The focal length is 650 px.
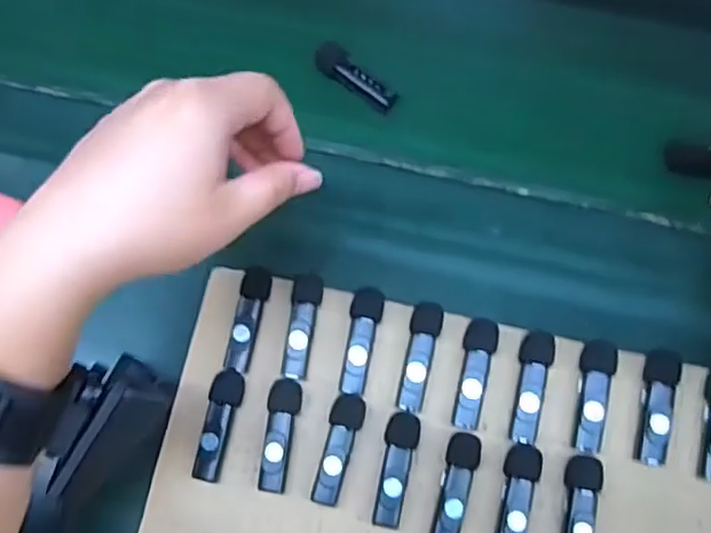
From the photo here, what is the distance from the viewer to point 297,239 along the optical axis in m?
0.421

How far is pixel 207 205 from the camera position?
26.1 cm

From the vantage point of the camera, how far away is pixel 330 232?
0.423 meters

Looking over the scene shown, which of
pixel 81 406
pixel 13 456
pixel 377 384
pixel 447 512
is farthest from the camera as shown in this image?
pixel 377 384

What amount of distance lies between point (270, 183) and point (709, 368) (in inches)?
10.94

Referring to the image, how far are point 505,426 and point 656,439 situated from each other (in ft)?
0.271

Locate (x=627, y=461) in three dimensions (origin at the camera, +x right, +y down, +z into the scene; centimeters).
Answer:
(15.5, 11.3, 37.8)

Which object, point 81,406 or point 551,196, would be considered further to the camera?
point 551,196

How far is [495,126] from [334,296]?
6.66 inches

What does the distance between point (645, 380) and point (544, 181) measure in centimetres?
14.5

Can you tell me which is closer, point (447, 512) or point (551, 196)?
point (447, 512)

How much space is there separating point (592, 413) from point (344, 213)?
190 millimetres

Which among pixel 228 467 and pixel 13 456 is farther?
pixel 228 467

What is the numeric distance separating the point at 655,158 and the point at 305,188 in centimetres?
27.3

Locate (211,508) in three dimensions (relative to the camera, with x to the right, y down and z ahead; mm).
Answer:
(-83, 139, 355)

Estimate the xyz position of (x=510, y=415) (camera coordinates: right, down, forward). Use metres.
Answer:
(0.089, 0.087, 0.378)

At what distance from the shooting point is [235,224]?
10.89 inches

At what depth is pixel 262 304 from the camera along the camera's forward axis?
1.288ft

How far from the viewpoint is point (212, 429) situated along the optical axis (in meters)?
0.361

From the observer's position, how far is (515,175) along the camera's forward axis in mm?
451

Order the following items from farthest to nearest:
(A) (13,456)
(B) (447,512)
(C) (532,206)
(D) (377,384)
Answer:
(C) (532,206)
(D) (377,384)
(B) (447,512)
(A) (13,456)

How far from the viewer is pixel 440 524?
35.3 cm

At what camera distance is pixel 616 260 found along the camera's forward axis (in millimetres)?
422
